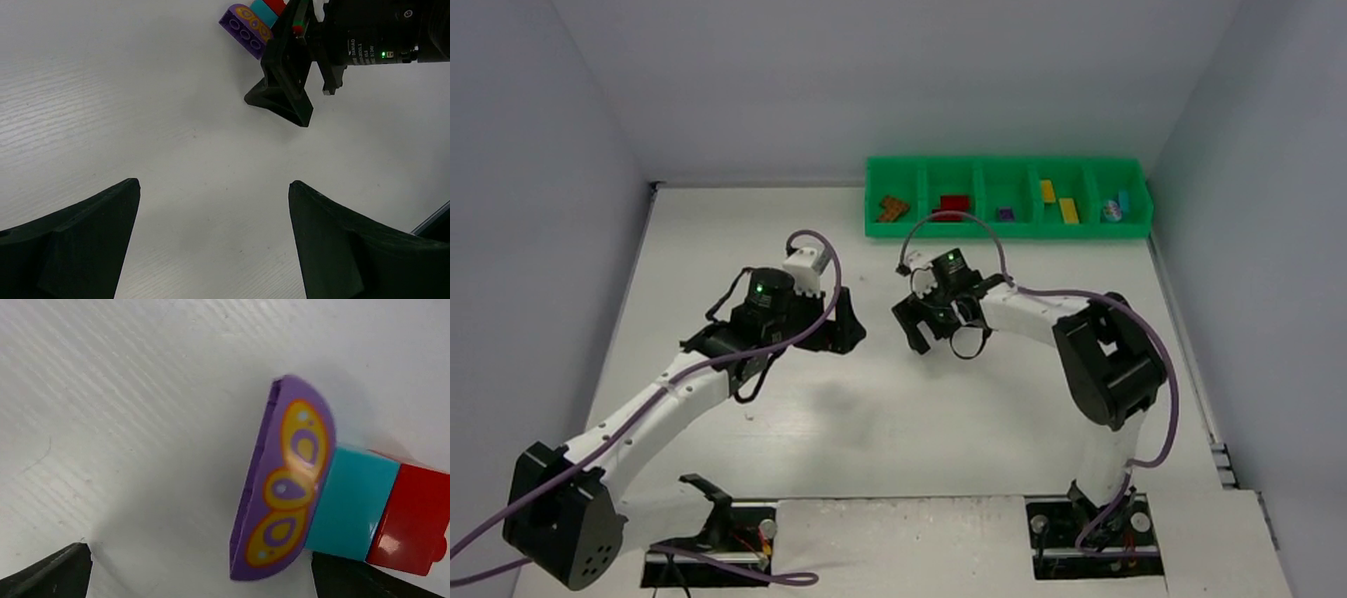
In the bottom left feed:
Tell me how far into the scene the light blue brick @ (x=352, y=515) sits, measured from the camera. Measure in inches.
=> 4.5 inches.
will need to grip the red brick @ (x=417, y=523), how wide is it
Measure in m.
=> 0.020 metres.
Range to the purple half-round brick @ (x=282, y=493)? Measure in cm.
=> 11.1 centimetres.
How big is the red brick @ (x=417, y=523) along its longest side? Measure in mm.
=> 31 millimetres.
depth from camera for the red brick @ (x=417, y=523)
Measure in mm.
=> 114 millimetres.
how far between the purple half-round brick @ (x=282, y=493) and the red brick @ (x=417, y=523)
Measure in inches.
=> 1.6 inches.
